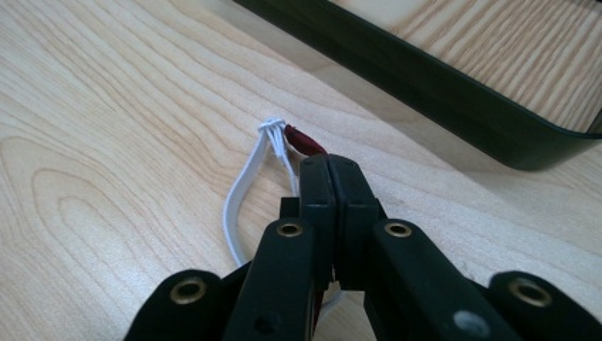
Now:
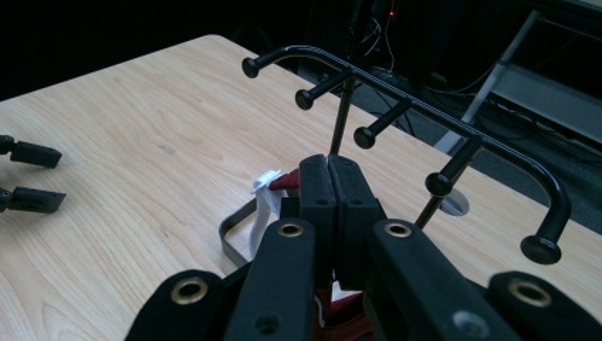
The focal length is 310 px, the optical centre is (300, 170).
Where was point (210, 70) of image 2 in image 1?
out of view
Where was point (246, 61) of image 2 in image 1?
out of view
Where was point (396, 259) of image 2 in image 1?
on the gripper
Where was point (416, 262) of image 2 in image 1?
on the gripper
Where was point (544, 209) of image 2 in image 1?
out of view
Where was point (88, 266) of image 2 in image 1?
[19, 42]
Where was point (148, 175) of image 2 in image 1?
out of view
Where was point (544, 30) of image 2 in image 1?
out of view
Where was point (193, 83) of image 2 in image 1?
out of view
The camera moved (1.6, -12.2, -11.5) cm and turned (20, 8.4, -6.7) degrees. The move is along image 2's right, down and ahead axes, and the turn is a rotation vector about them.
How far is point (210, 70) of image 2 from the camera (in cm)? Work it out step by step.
Match in image 1: out of view, so can't triangulate
Depth: about 54.0 cm
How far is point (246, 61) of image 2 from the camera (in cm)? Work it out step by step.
Match in image 1: out of view, so can't triangulate
Depth: about 19.8 cm
